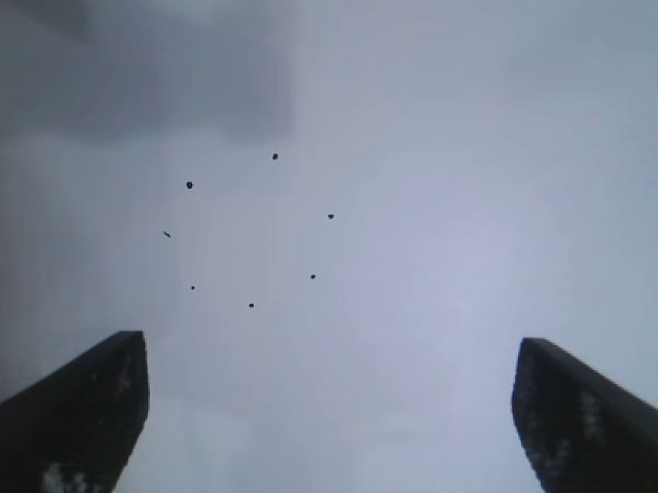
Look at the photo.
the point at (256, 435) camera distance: 31 cm
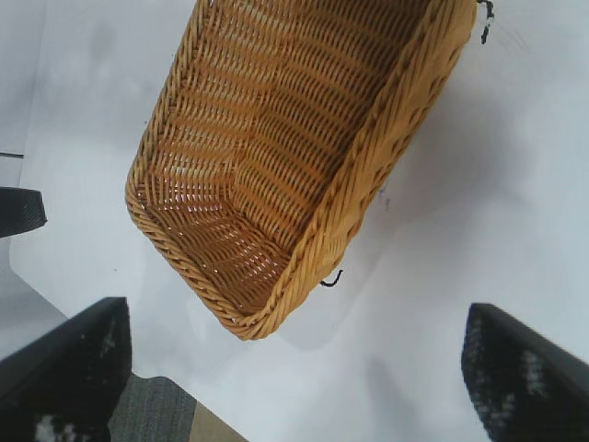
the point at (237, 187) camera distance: 42 cm
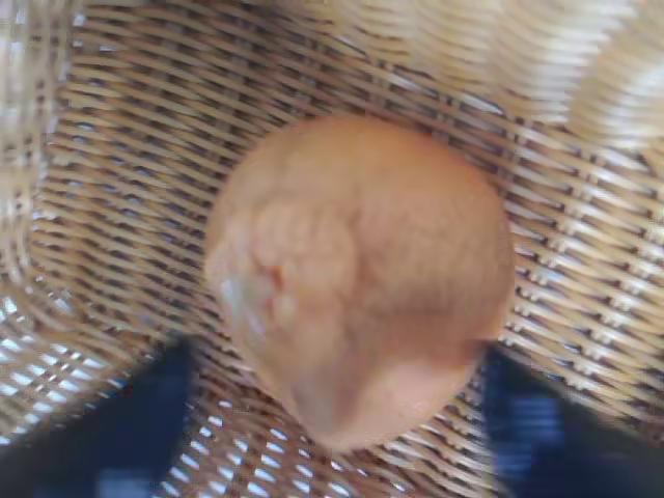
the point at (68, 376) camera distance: 18 cm
